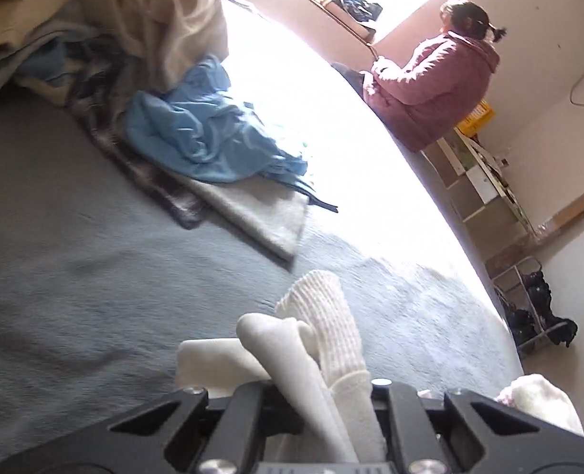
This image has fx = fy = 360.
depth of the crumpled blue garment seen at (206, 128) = 405mm
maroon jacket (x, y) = (435, 80)
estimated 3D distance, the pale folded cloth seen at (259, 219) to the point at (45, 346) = 272mm
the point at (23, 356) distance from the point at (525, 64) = 2773mm
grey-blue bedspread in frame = yes
